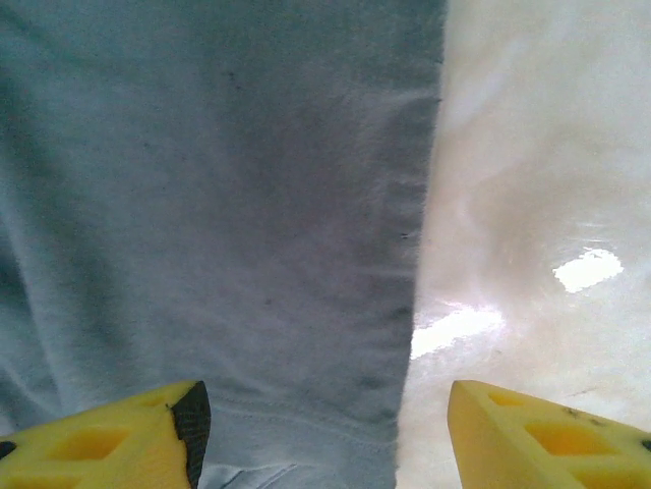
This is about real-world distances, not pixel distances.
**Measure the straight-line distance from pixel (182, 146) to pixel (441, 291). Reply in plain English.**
Roughly 90 millimetres in a straight line.

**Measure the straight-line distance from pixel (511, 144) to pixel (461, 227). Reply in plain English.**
Roughly 25 millimetres in a straight line.

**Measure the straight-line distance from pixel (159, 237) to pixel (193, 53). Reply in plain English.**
Roughly 59 millimetres in a straight line.

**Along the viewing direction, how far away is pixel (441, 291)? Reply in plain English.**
It's about 119 millimetres away.

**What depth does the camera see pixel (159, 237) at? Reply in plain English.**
Looks like 134 millimetres.

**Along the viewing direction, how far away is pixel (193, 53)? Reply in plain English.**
I'd say 112 millimetres.

